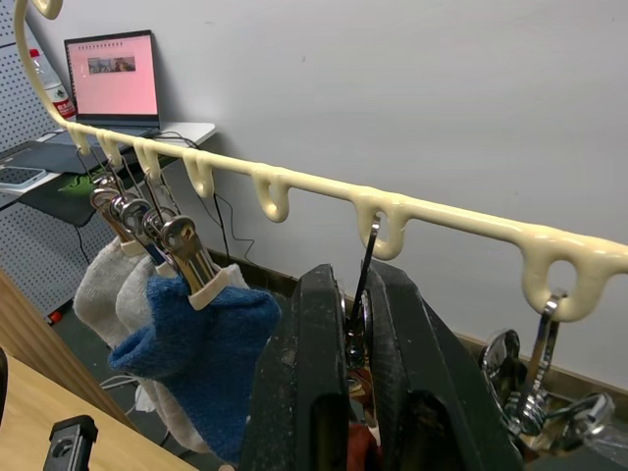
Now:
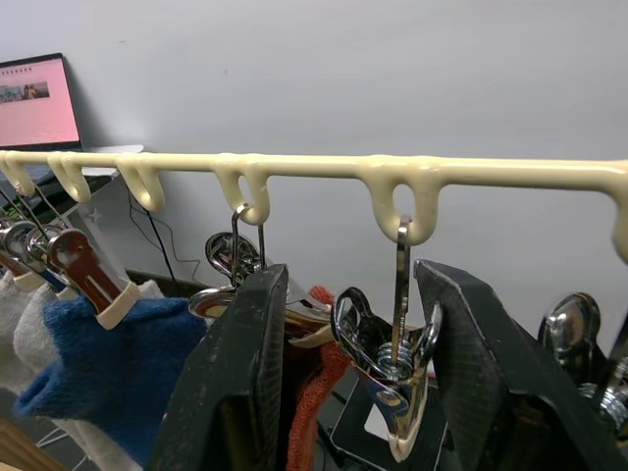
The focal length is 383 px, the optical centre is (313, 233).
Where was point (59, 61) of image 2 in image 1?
[147, 37]
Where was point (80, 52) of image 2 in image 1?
[168, 30]
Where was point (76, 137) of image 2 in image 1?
[155, 111]
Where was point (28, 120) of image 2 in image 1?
[115, 91]
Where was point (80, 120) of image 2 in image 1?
[160, 95]
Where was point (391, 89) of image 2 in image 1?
[472, 90]
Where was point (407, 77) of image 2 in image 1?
[493, 78]
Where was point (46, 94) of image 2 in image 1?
[133, 68]
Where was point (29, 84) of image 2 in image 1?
[119, 58]
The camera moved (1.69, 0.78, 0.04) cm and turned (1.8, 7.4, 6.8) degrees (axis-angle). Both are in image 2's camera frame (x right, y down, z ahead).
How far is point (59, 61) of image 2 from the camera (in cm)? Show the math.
Same point in image 1: (147, 37)
Lens distortion: small
Without the rotation = (147, 37) rotated by (-1.8, -7.4, -6.8) degrees = (64, 64)
Parallax in x = 64 - 59 = 5 px, too small to triangulate
Depth by eye: about 87.5 cm
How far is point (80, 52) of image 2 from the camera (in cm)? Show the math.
Same point in image 1: (168, 30)
Lens distortion: small
Without the rotation = (168, 30) rotated by (-1.8, -7.4, -6.8) degrees = (87, 55)
Parallax in x = 87 - 80 = 7 px, too small to triangulate
Depth by eye: about 84.5 cm
